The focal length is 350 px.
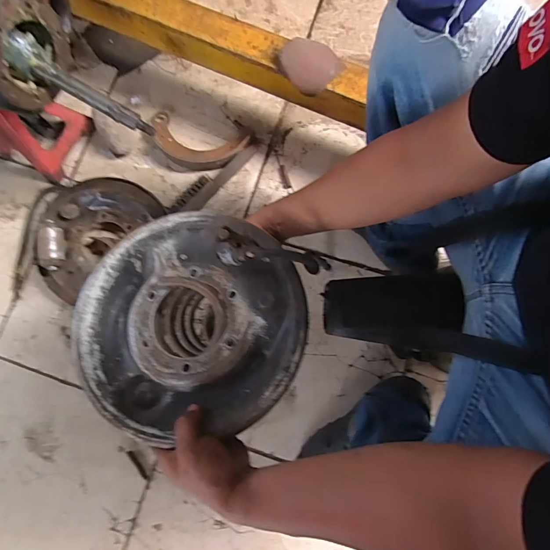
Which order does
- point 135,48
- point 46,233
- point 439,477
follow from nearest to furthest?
1. point 439,477
2. point 46,233
3. point 135,48

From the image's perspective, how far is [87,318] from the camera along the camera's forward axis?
0.42 m

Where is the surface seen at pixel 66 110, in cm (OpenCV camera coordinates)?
(-44.4, -35.1, 74.5)

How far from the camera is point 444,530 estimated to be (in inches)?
9.75

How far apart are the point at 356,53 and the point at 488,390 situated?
2.585ft

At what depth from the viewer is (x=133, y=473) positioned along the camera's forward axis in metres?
0.66

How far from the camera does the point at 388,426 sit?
1.660 feet

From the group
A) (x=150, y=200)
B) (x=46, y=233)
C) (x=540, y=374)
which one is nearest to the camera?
(x=540, y=374)

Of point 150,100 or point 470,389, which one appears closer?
point 470,389

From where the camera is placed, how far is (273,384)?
380 mm

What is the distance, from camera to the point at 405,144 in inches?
13.93

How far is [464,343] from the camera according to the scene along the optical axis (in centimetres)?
39.9

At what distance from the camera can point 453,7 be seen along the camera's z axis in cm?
31.7

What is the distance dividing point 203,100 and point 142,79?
0.529ft

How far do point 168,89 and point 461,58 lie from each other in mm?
679

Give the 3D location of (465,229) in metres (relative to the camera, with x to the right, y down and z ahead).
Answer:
(0.219, -0.053, 0.401)

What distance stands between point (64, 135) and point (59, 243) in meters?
0.27

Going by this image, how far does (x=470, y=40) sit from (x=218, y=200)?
539 millimetres

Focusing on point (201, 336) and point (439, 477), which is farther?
point (201, 336)

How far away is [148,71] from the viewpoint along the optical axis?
83.4 centimetres

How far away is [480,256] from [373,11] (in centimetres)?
74.3

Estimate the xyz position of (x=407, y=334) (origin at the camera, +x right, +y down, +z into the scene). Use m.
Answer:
(0.186, 0.083, 0.489)

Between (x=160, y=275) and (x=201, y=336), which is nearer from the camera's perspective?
(x=160, y=275)
